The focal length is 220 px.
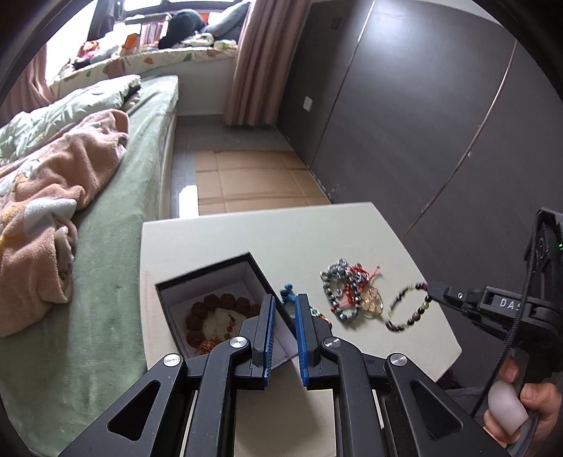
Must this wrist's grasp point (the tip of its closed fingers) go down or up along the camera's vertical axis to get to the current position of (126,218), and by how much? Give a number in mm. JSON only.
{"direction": "up", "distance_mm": 76}

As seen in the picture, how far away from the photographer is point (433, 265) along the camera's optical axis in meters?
0.616

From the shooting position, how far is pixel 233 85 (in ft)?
3.700

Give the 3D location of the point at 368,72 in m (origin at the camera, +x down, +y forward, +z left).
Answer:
(-0.765, 0.681, -0.381)

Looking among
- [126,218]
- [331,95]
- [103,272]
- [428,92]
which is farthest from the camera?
[331,95]

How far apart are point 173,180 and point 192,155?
0.269m

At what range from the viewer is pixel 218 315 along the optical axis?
21.3 cm

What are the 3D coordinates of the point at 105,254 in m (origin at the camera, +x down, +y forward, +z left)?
(0.014, 0.224, 0.245)

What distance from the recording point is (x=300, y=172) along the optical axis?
1.259 m

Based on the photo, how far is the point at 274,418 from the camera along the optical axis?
0.547 feet

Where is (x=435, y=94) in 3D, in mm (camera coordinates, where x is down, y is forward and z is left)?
(-503, 456, -511)

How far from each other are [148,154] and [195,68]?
1.226 meters

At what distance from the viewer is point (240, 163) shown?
1.182m

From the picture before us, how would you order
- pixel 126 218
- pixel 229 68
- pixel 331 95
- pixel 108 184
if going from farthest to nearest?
pixel 229 68, pixel 331 95, pixel 108 184, pixel 126 218

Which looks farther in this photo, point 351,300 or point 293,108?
point 293,108

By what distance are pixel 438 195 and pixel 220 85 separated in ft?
5.036

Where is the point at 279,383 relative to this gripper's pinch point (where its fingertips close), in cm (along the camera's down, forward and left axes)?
(11.1, 6.3, 0.4)

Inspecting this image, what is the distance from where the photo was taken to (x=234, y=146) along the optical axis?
4.284 ft

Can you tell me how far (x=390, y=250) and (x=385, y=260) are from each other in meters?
0.029

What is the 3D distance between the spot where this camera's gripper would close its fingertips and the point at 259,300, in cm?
10.0

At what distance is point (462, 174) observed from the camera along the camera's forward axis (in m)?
0.466

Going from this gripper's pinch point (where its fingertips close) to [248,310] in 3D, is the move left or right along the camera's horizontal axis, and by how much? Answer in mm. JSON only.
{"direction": "left", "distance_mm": 38}

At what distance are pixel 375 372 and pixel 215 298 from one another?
193 mm

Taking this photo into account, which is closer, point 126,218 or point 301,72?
point 126,218

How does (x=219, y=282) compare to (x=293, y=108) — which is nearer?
(x=219, y=282)

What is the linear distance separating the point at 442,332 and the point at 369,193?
0.715 metres

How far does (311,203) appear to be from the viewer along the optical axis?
1089mm
